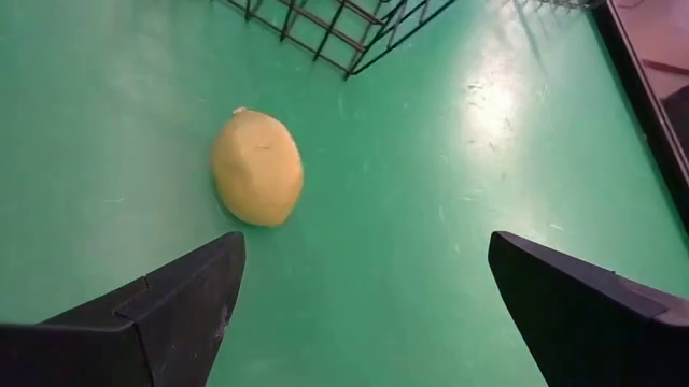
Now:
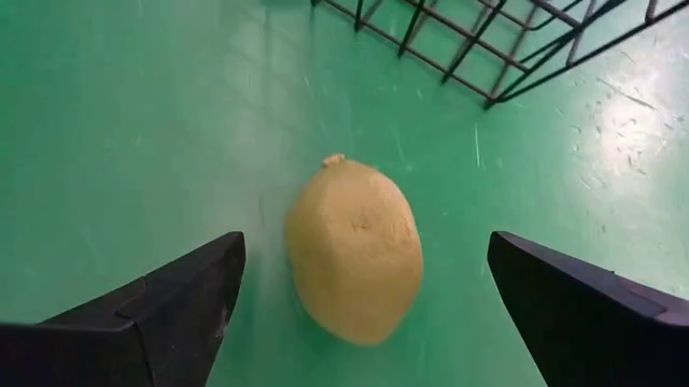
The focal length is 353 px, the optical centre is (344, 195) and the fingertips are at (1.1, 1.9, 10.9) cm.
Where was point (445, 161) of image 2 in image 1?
[318, 115]
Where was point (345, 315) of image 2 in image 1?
[255, 204]
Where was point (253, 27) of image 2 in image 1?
[160, 17]
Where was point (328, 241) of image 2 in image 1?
[241, 158]
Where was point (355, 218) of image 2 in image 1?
[257, 143]
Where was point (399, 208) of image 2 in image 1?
[285, 137]
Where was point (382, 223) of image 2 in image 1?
[275, 145]
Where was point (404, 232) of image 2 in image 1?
[289, 151]
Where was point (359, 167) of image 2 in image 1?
[256, 114]
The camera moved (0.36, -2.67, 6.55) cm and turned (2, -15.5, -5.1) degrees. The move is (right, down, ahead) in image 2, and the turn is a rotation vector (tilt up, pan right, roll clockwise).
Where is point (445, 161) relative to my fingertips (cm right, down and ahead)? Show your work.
In image 1: (318, 115)
Lens distortion: small
Corrected for the turn = (318, 115) rotated by (-2, 15.5, 5.1) degrees = (421, 129)
Parallax in y = 129 − 161 = -32 px
Pixels from centre = 129 − 195 = -66 px
Depth = (focal length × move down − pixels from centre × move ahead) ÷ parallax = (353 × (-2.67) − (-66) × 6.55) ÷ (-32) = (-942.51 − (-432.3)) ÷ (-32) = -510.21 ÷ (-32) = 15.9 cm
Right of the camera = (x − centre x) × depth ÷ focal length = (445 − 344) × 15.9 ÷ 353 = 4.5 cm
Down from the camera = (y − centre y) × depth ÷ focal length = (161 − 195) × 15.9 ÷ 353 = -1.5 cm
Offset = (right, down, depth) − fingertips = (4.5, -1.5, 15.9) − (1.1, 1.9, 10.9) = (3.4, -3.4, 5.0) cm
Between the fingers? no
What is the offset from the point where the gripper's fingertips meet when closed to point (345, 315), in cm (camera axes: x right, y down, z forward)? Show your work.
In image 1: (255, 204)
Lens distortion: small
Corrected for the turn = (255, 204) rotated by (-2, 15.5, 5.1) degrees = (351, 212)
Parallax in y = 212 − 315 = -103 px
Pixels from centre = 212 − 195 = 17 px
Depth = (focal length × move down − pixels from centre × move ahead) ÷ parallax = (353 × (-2.67) − 17 × 6.55) ÷ (-103) = (-942.51 − 111.35) ÷ (-103) = -1053.86 ÷ (-103) = 10.2 cm
Right of the camera = (x − centre x) × depth ÷ focal length = (345 − 344) × 10.2 ÷ 353 = 0.0 cm
Down from the camera = (y − centre y) × depth ÷ focal length = (315 − 195) × 10.2 ÷ 353 = 3.5 cm
Offset = (right, down, depth) − fingertips = (0.0, 3.5, 10.2) − (1.1, 1.9, 10.9) = (-1.1, 1.6, -0.7) cm
Between the fingers? maybe
